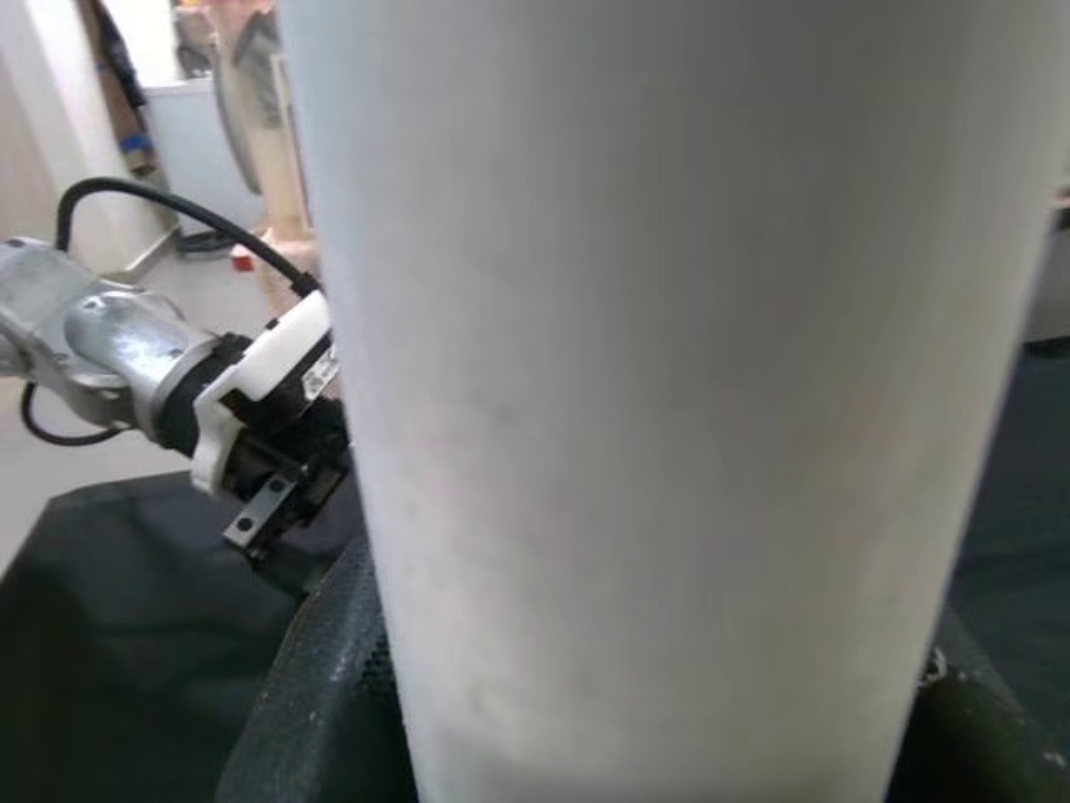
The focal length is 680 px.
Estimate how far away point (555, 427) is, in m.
0.044
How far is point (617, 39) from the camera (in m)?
0.035
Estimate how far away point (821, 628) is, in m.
0.050
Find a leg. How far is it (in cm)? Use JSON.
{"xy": [667, 383], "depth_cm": 4.1}
